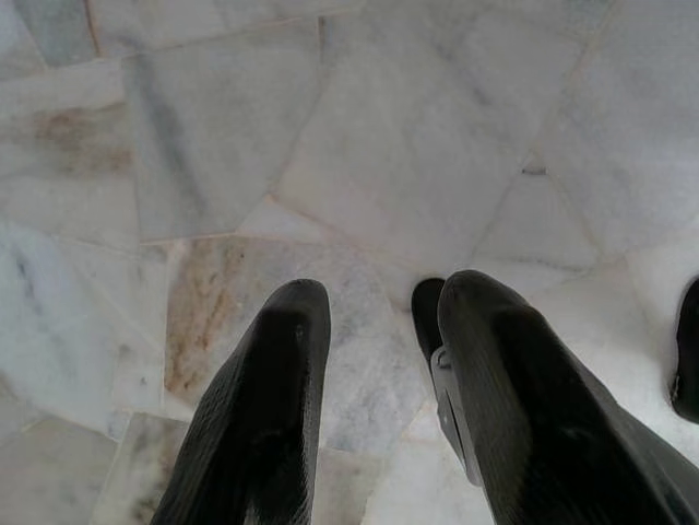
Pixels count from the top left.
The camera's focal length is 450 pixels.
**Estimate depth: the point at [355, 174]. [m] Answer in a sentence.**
The estimated depth of the point at [355, 174] from the camera is 0.698 meters.

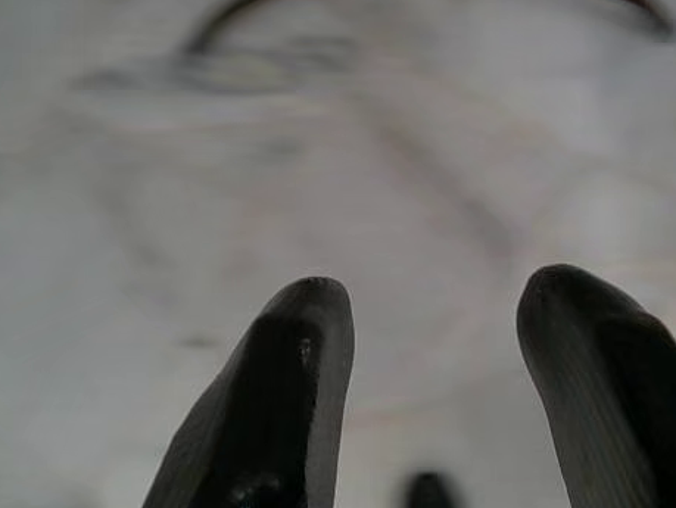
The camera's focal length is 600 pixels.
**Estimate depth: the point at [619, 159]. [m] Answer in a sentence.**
The estimated depth of the point at [619, 159] from the camera is 0.769 meters.

